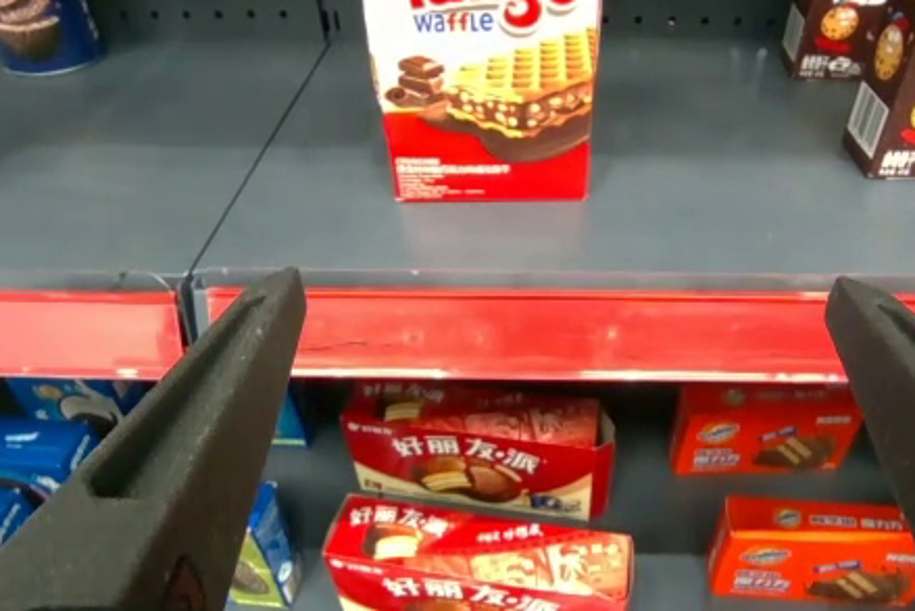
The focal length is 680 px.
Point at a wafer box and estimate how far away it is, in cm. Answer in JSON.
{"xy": [490, 65], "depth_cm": 27.2}
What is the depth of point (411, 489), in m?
0.605
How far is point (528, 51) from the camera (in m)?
0.269
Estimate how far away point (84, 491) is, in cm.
7.4
